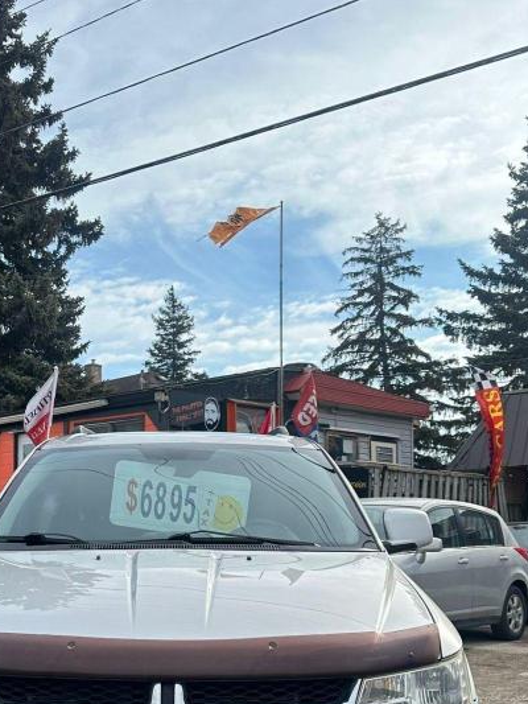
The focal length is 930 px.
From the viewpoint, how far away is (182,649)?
2.24m

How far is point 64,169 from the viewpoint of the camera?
3146 cm

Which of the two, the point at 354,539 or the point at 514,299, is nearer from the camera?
the point at 354,539

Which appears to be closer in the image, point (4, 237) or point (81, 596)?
point (81, 596)

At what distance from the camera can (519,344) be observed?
38165 millimetres

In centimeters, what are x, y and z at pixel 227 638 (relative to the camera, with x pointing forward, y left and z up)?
(229, 9, -73)

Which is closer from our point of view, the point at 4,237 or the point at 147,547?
the point at 147,547

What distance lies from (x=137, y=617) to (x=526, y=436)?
17.3 meters

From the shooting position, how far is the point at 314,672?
2.26m

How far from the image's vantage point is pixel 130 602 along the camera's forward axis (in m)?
2.49

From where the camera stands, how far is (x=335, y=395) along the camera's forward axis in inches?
1116

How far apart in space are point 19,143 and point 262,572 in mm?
29492

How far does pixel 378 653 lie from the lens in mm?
2351

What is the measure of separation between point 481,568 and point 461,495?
7156 mm

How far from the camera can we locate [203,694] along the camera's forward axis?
7.31ft

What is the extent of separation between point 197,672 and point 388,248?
4900 cm

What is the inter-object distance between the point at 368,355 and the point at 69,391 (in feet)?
74.2

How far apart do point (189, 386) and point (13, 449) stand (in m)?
5.68

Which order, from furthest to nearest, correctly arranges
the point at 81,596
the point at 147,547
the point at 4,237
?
the point at 4,237 > the point at 147,547 > the point at 81,596

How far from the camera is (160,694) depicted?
220cm

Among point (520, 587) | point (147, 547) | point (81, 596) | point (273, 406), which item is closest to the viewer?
point (81, 596)

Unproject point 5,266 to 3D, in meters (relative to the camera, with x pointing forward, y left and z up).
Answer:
(30.02, 8.38, 2.79)

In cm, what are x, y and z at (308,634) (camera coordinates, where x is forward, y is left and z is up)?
(234, -12, -73)
